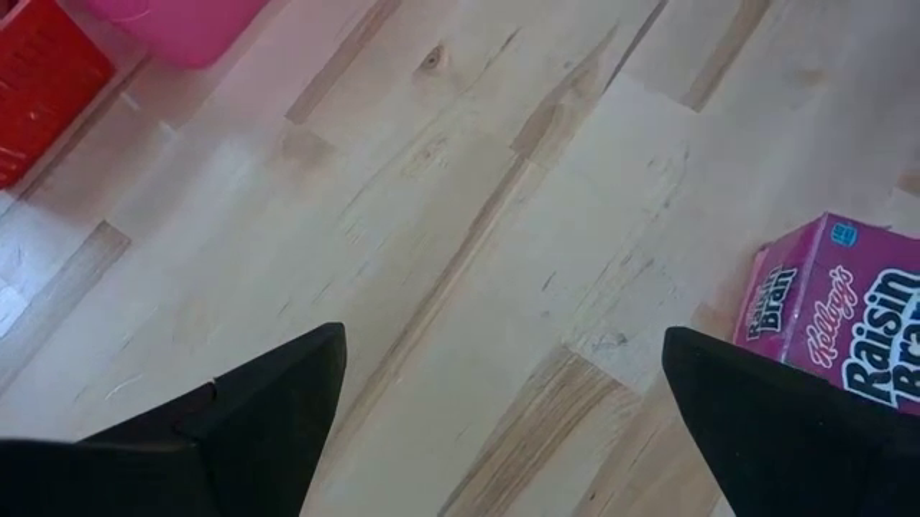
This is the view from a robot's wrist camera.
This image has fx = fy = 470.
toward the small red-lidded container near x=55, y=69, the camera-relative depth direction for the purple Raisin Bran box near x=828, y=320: farther
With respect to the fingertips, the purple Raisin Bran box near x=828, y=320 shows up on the right side of the frame.
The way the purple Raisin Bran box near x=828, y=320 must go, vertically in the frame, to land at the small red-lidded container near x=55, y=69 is up.
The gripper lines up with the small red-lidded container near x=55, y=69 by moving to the left.
